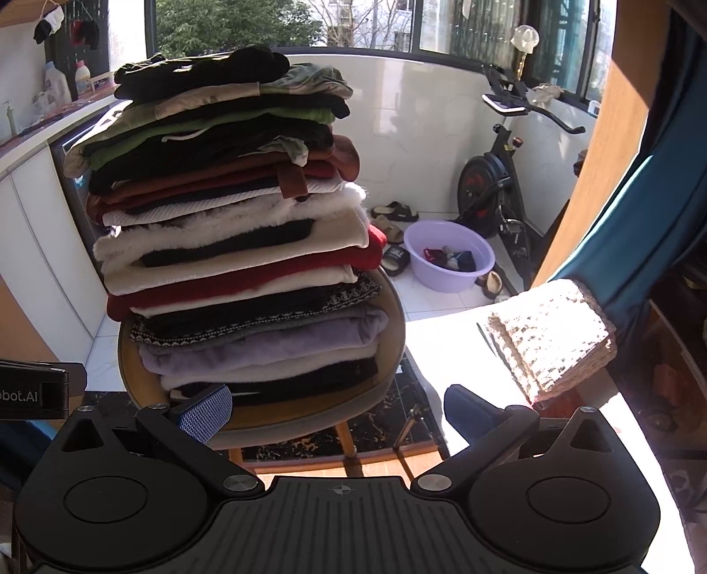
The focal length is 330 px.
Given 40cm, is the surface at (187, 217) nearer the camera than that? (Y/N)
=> N
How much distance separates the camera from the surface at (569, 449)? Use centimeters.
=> 5.9cm
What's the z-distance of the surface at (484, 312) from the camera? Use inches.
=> 29.8in
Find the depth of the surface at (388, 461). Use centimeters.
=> 103.1cm
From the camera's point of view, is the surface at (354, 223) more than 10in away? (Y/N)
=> Y
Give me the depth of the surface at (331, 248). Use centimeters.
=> 57.3cm
